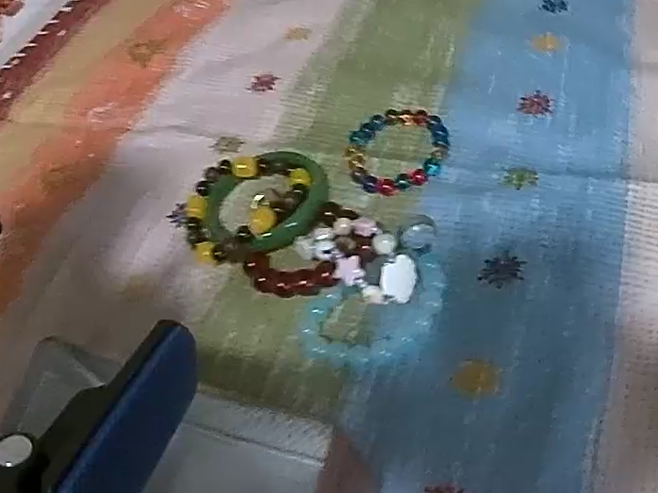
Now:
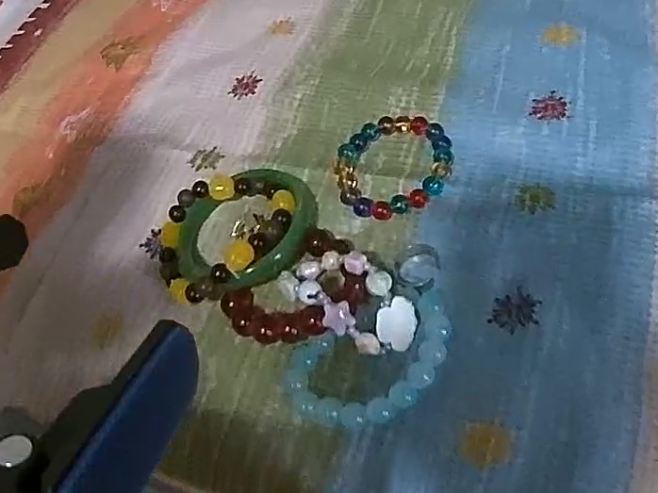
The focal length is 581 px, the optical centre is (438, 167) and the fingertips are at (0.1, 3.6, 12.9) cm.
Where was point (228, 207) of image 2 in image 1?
[249, 185]
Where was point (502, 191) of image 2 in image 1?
[492, 172]
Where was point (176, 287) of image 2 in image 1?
[202, 248]
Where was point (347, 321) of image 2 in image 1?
[356, 274]
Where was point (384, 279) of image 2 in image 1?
[389, 240]
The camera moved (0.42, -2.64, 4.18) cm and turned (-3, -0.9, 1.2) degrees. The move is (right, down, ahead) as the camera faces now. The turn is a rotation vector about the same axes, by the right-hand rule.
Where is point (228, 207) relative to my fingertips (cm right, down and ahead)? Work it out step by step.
In image 1: (249, 185)
Lens distortion: small
Corrected for the turn = (249, 185) rotated by (3, 0.9, -1.2) degrees = (259, 158)
Shift in y = 158 - 207 = -49 px
Pixels from centre = 158 - 167 = -9 px
Depth = (focal length * move down - pixels from centre * move ahead) / shift = (581 * (-2.64) - (-9) * 4.18) / (-49) = (-1533.84 - (-37.62)) / (-49) = -1496.22 / (-49) = 30.5 cm
Right of the camera ≈ -11.5 cm
Down from the camera ≈ 2.2 cm
Offset = (right, down, depth) - fingertips = (-11.5, 2.2, 30.5) - (0.1, 3.6, 12.9) = (-11.6, -1.4, 17.6) cm
Between the fingers? no
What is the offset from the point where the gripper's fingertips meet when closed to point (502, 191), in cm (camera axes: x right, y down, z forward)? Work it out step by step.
In image 1: (492, 172)
Lens distortion: small
Corrected for the turn = (492, 172) rotated by (3, 0.9, -1.2) degrees = (501, 140)
Shift in y = 140 - 191 = -51 px
Pixels from centre = 140 - 167 = -27 px
Depth = (focal length * move down - pixels from centre * move ahead) / shift = (581 * (-2.64) - (-27) * 4.18) / (-51) = (-1533.84 - (-112.86)) / (-51) = -1420.98 / (-51) = 27.9 cm
Right of the camera = (x - centre x) * depth / focal length = (502 - 438) * 27.9 / 581 = 3.1 cm
Down from the camera = (y - centre y) * depth / focal length = (191 - 167) * 27.9 / 581 = 1.2 cm
Offset = (right, down, depth) - fingertips = (3.1, 1.2, 27.9) - (0.1, 3.6, 12.9) = (3.0, -2.4, 15.0) cm
Between the fingers? no
